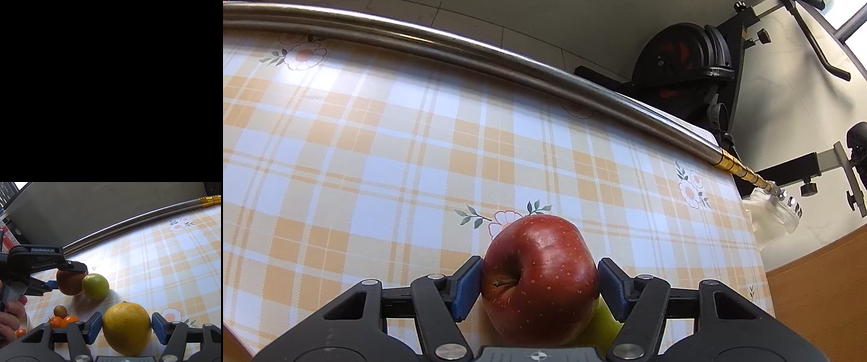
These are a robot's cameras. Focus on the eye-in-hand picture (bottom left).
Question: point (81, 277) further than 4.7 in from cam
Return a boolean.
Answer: true

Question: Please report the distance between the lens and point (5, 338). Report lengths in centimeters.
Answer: I'd estimate 15.4 cm.

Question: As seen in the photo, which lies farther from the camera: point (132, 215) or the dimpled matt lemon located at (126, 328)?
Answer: Point (132, 215) lies farther out.

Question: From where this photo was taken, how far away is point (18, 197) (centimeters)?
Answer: Roughly 127.8 cm from the viewpoint.

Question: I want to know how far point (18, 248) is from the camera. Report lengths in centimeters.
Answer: Somewhere near 18.0 cm.

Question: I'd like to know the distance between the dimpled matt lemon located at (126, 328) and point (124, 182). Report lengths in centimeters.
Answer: Around 134.4 cm, point to point.

